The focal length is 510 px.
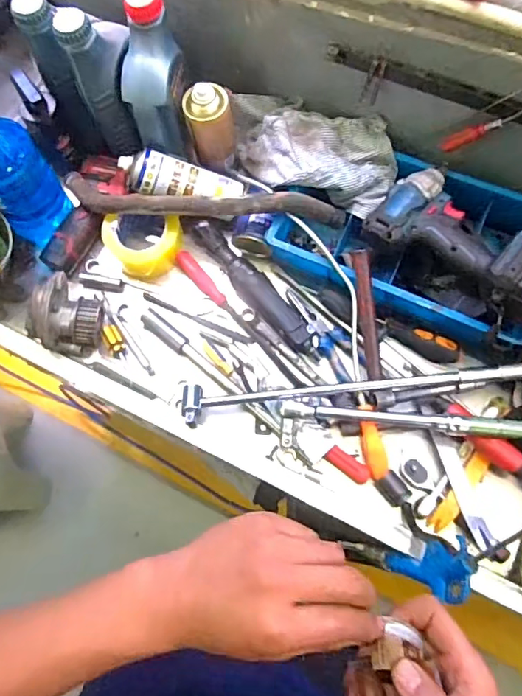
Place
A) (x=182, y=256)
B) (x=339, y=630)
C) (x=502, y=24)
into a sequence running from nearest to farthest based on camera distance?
1. (x=339, y=630)
2. (x=502, y=24)
3. (x=182, y=256)

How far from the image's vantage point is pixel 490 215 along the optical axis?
699mm

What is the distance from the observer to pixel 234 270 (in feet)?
2.378

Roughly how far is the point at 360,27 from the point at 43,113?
0.424 meters

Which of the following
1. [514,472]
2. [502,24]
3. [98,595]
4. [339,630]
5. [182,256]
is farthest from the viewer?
[182,256]

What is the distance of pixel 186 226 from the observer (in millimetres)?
745

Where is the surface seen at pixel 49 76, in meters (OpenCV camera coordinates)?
(-0.286, -0.367, 0.644)

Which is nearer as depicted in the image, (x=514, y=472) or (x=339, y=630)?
(x=339, y=630)

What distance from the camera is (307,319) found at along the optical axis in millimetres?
722

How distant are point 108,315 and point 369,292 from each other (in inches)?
14.49

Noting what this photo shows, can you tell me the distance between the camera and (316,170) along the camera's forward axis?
675 millimetres

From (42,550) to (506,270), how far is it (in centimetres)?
140.7

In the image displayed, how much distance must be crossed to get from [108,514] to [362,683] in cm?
123.9

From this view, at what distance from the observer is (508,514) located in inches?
25.75

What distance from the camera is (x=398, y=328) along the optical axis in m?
0.719

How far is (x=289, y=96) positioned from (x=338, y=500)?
22.44 inches

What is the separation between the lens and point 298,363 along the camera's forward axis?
70.9 centimetres

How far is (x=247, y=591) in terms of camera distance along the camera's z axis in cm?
33.4

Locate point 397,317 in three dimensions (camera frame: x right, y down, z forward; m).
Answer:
(0.188, -0.045, 0.716)

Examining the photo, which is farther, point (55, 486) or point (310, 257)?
point (55, 486)

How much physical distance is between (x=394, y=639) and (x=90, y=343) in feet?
1.633

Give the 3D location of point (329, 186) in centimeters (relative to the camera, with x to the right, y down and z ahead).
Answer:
(9.3, -22.0, 67.8)

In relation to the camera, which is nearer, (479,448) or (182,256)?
(479,448)
